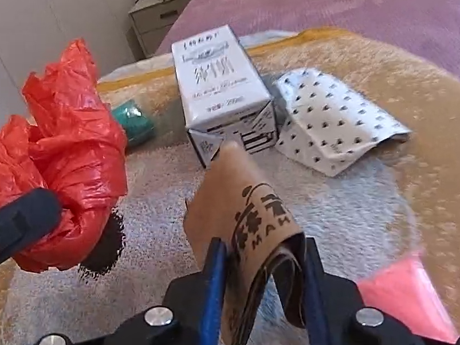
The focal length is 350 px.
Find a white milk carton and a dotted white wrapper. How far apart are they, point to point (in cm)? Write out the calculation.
White milk carton: at (225, 97), depth ≈ 21.2 cm
Dotted white wrapper: at (334, 126), depth ≈ 19.8 cm
Difference across the image ≈ 6.6 cm
Depth difference = 21.2 - 19.8 = 1.4 cm
Straight-line distance = √(difference across the image² + depth difference²) = √(6.6² + 1.4²) = 6.7 cm
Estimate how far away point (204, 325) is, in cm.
7.7
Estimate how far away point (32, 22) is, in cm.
116.5
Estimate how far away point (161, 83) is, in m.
0.333
